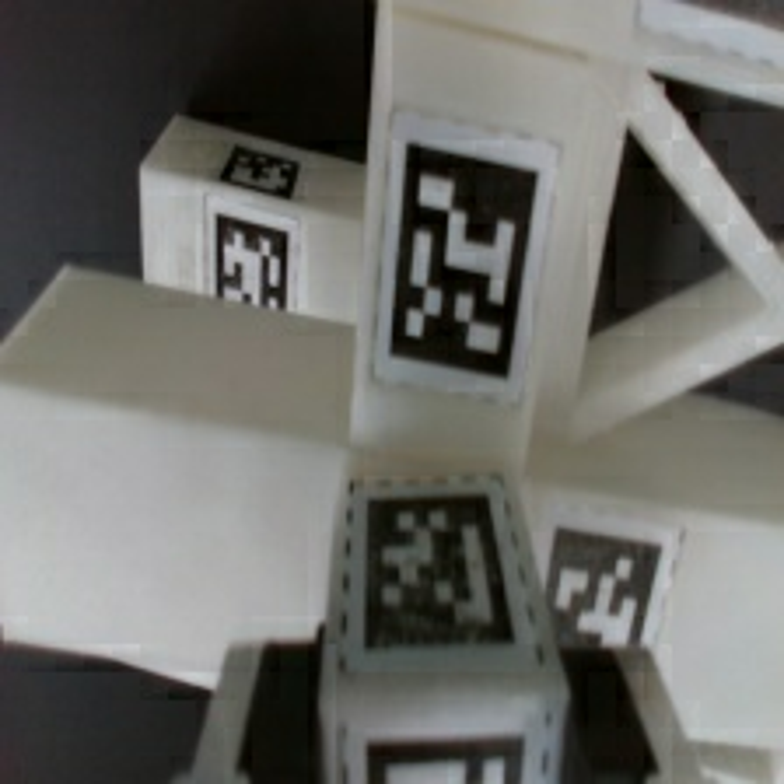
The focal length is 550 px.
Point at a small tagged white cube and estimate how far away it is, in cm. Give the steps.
Pixel: (442, 659)
Opposite edges: (327, 630), (547, 630)
Span in pixels = 547 - 327 = 220 px
True span ≈ 2.7 cm
Distance = focal length * true span / span in pixels = 550 * 2.7 / 220 = 6.8 cm
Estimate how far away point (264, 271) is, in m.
0.174
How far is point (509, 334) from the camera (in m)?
0.091
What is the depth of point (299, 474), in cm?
9.8
